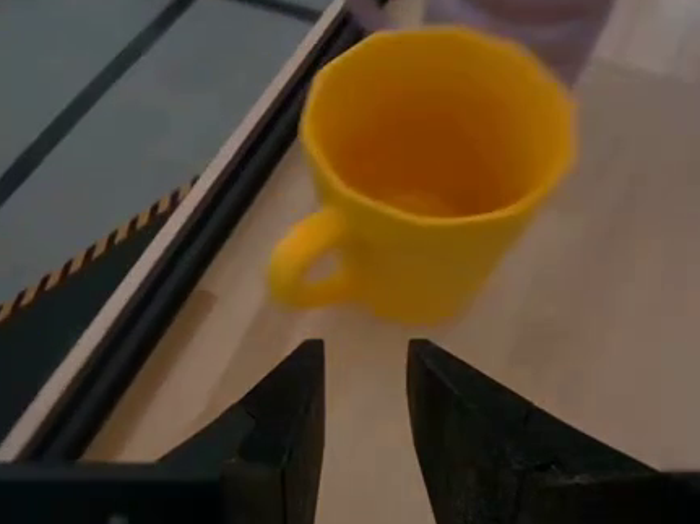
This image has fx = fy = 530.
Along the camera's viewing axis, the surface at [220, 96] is 150.6 cm out.
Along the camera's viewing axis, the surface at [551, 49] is 24.3 cm out.
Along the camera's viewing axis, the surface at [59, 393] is 23.9 cm out.
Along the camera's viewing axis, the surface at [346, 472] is 20.6 cm out.
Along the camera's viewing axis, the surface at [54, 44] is 163.8 cm out.
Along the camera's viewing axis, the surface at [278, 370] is 8.7 cm out.
